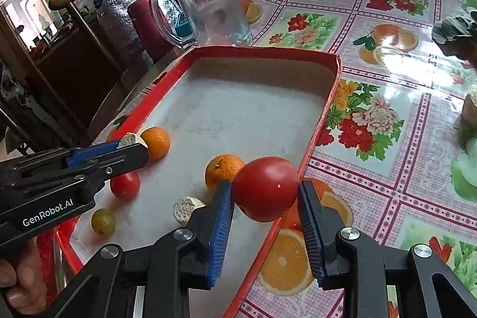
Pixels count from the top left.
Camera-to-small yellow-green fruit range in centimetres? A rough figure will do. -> 18
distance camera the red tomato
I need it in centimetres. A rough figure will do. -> 11
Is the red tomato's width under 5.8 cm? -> Yes
